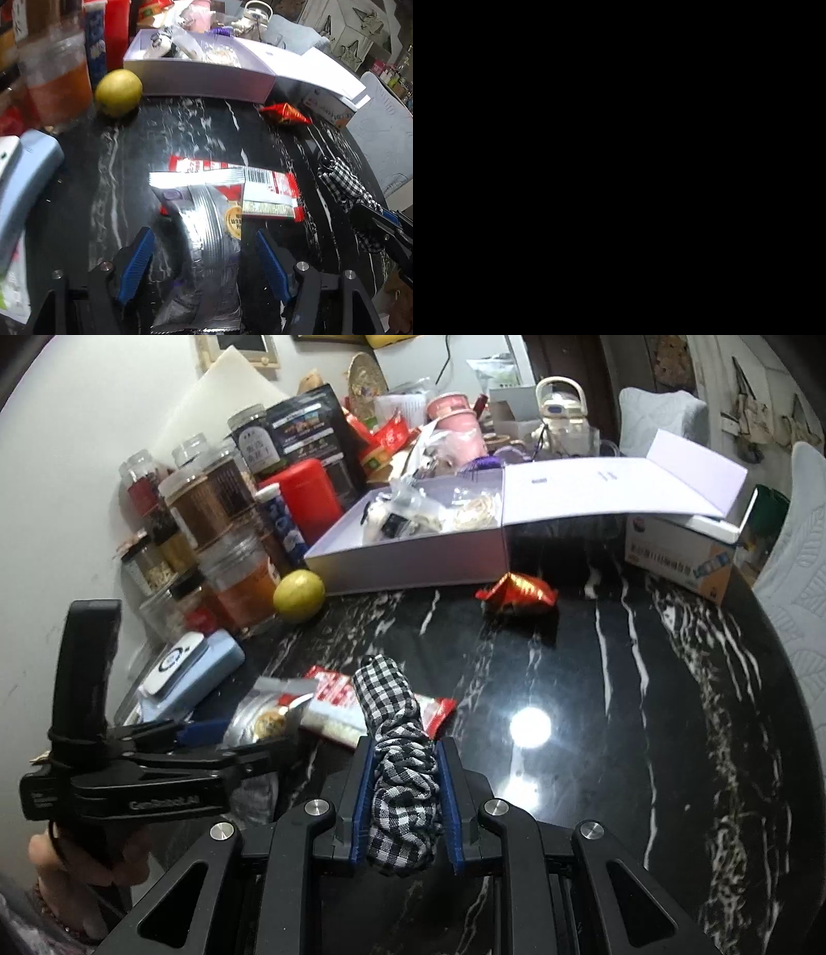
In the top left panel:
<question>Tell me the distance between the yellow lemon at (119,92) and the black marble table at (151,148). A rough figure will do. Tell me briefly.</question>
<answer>Best guess: 7 centimeters.</answer>
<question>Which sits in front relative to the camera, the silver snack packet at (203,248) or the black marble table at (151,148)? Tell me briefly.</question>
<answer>The silver snack packet is nearer the lens.</answer>
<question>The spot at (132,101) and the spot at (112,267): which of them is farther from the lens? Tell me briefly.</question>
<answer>That's the spot at (132,101).</answer>
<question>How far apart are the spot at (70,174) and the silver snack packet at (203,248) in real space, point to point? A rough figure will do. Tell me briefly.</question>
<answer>Roughly 15 centimeters.</answer>
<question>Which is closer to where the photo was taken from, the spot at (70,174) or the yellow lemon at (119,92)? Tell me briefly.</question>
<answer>The spot at (70,174), I think.</answer>
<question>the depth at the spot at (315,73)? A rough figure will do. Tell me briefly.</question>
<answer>It's about 30 centimeters away.</answer>
